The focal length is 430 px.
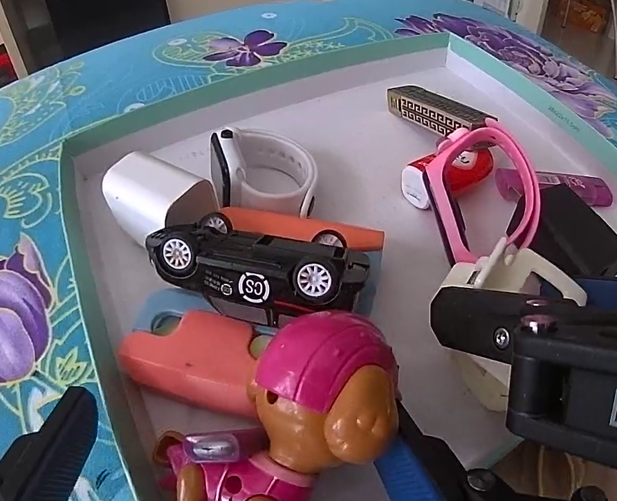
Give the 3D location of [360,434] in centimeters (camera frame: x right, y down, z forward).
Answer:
(1.3, 4.0, 8.8)

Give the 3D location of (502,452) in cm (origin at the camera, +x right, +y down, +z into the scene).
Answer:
(7.0, 6.6, 12.4)

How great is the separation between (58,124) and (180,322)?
20.5 cm

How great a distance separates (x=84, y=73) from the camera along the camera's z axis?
0.295 m

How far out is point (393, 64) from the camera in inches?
11.29

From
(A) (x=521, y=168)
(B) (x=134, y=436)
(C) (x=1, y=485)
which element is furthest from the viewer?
(A) (x=521, y=168)

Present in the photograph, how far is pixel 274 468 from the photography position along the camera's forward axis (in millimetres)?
98

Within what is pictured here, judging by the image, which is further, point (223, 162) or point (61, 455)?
point (223, 162)

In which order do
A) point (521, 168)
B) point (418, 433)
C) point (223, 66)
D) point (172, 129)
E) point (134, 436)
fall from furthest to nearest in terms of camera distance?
point (223, 66), point (172, 129), point (521, 168), point (134, 436), point (418, 433)

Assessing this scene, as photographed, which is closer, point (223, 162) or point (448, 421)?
point (448, 421)

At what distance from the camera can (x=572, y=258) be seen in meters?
0.156

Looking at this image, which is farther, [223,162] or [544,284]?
[223,162]

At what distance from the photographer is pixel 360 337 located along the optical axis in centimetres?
9.9

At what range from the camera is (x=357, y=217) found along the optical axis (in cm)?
20.2

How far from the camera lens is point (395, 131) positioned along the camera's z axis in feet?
0.815

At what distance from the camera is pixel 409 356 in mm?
158

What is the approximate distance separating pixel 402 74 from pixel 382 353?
0.255m

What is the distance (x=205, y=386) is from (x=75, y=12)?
1.213m

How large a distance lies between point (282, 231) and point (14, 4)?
3.971ft

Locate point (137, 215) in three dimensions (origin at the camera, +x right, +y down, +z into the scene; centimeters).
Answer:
(-6.7, -1.4, 15.8)

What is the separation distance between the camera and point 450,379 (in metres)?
0.152

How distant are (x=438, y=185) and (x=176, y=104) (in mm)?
152

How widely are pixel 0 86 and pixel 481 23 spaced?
4.009ft
